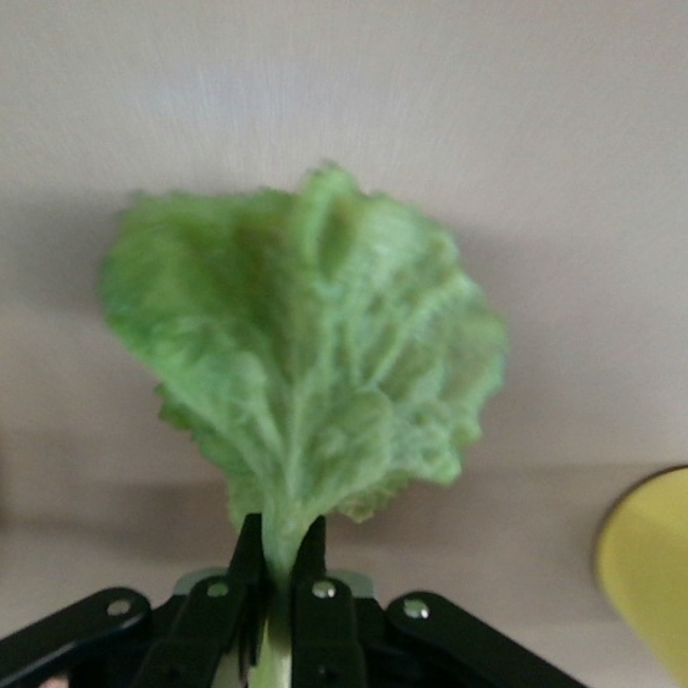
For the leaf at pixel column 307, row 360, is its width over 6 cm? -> yes
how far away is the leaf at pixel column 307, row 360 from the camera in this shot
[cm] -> 14.6
